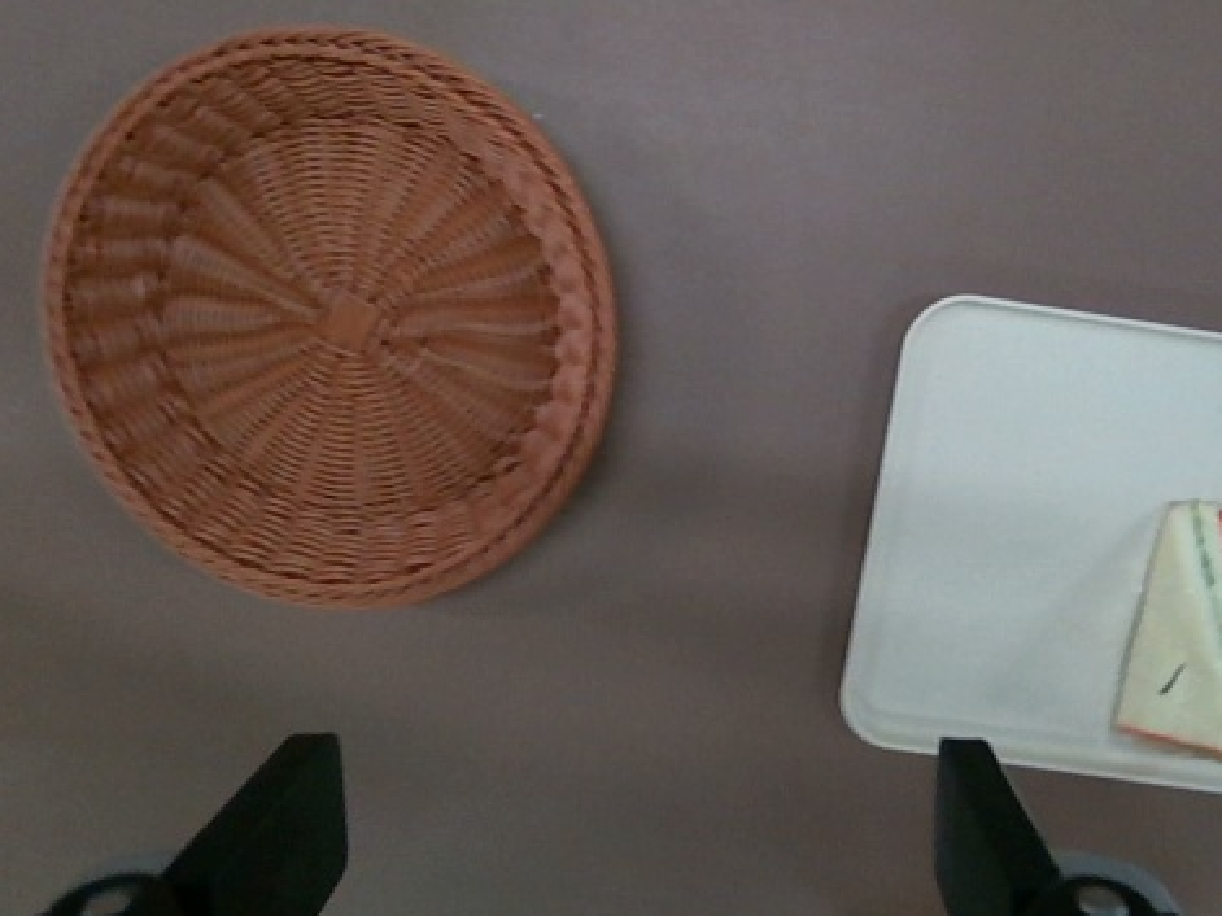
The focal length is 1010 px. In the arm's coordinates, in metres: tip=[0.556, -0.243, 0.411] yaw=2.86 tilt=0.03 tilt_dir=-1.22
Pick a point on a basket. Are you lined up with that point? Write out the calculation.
Basket: pixel (328, 310)
Where the gripper would land: (710, 417)
Offset right in the image ≈ -0.206 m
Offset up in the image ≈ 0.063 m
Image right, in the arm's axes = (cos(yaw), sin(yaw)) = (cos(2.86), sin(2.86)) = (-0.961, 0.278)
Image up, in the arm's axes = (-sin(yaw), cos(yaw)) = (-0.278, -0.961)
Move = offset right × image right + offset up × image up = -0.206 × (-0.961, 0.278) + 0.063 × (-0.278, -0.961) = (0.180, -0.118) m
Target = tip + move = (0.556, -0.243) + (0.180, -0.118) = (0.736, -0.361) m
Length of the move = √(0.180² + (-0.118)²) = 0.215 m
Lined up (within 0.02 m)? 0.215 ≥ 0.02, so no
